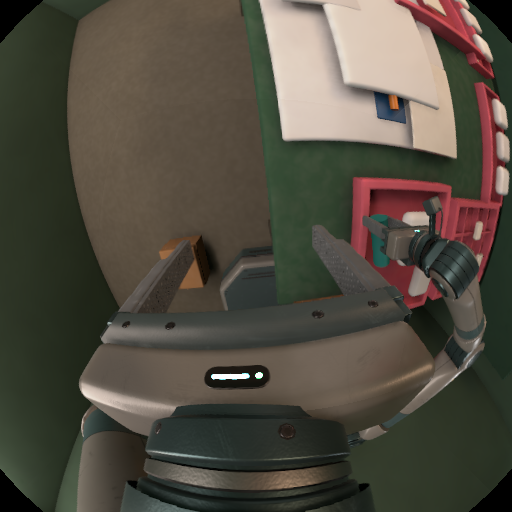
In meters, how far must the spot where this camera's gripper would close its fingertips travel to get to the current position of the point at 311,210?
0.37

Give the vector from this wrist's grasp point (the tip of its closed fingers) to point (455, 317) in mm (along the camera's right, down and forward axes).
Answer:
(366, 125, 14)

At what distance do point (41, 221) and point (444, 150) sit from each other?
2.10 m

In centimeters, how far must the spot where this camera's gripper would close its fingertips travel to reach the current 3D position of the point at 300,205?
36.0

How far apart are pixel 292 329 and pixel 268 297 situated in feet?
3.86

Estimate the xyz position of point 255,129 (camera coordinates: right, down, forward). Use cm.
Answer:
(-0.3, -74.9, 102.6)

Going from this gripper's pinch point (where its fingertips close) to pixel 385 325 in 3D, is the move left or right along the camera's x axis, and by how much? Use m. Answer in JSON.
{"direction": "right", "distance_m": 0.051}

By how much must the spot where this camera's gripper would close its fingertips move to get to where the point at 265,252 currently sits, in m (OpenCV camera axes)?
(0.063, -0.008, 1.020)

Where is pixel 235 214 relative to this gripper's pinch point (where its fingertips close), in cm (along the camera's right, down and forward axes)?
(-12.6, -25.1, 104.8)

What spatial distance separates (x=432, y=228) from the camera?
232 millimetres

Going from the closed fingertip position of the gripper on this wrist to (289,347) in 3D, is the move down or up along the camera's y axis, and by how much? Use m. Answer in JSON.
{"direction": "down", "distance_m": 0.043}

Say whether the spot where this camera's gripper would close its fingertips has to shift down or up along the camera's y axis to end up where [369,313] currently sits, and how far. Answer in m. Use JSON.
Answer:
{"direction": "down", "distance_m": 0.036}

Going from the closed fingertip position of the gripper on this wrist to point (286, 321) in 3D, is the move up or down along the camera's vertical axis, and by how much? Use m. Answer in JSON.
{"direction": "down", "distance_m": 0.038}

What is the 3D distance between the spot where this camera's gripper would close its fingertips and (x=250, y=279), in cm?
96.6

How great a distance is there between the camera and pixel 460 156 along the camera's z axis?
1.349ft

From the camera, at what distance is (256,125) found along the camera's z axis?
1.01m

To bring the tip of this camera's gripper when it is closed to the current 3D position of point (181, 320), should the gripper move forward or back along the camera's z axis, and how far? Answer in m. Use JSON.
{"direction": "back", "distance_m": 0.132}

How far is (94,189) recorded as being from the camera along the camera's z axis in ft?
3.69

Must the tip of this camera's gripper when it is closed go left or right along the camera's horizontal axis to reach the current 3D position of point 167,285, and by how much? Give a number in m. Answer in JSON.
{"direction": "left", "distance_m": 0.064}

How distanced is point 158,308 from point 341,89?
59.7 centimetres
